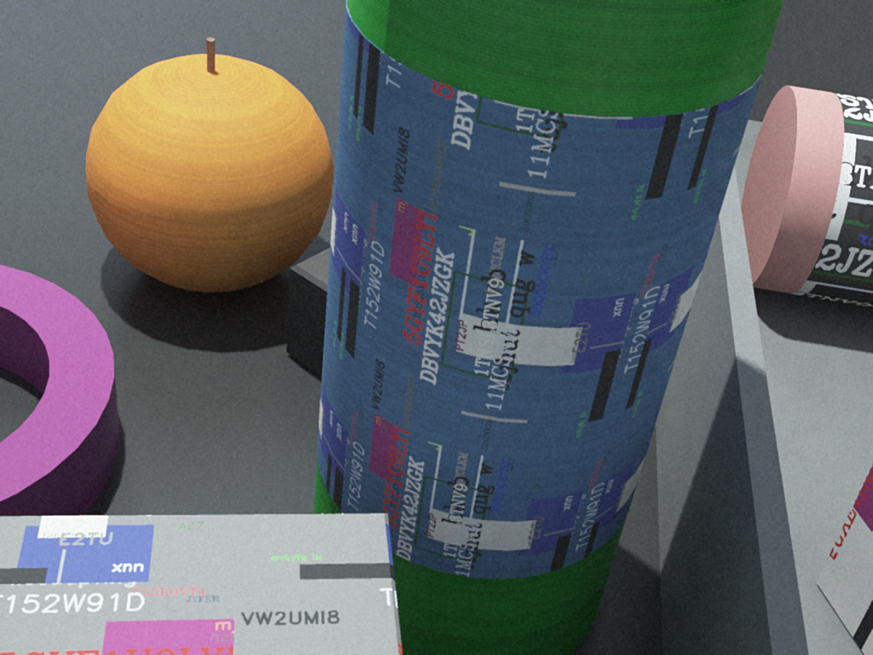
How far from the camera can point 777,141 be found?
39.3 cm

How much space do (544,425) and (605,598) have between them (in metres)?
0.10

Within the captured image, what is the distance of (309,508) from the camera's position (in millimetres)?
311

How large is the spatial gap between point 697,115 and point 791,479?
18.0 centimetres

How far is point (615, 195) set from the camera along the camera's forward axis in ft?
0.62

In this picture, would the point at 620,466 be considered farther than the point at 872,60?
No

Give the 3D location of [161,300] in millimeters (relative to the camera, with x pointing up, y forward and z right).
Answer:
(9, 375, -89)

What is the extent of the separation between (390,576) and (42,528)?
0.209 ft

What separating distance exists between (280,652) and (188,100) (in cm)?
19.4

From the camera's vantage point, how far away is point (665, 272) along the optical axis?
0.682 ft

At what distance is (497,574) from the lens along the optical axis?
24.6 centimetres

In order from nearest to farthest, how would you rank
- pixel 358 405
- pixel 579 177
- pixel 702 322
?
pixel 579 177 < pixel 358 405 < pixel 702 322

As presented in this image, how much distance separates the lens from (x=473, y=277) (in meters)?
0.20

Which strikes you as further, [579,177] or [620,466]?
[620,466]

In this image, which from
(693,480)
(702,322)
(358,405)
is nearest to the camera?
(358,405)

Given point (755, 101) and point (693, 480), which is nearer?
point (693, 480)

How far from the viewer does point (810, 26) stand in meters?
0.49

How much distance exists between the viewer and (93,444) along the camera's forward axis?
0.967 feet

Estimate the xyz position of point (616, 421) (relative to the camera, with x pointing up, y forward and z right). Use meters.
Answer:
(-0.019, 0.228, 0.036)

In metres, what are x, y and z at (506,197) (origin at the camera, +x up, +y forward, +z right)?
(0.021, 0.190, 0.012)

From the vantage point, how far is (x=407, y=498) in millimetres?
238

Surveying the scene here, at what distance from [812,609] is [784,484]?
0.04 meters

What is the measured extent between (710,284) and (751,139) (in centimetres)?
22.3
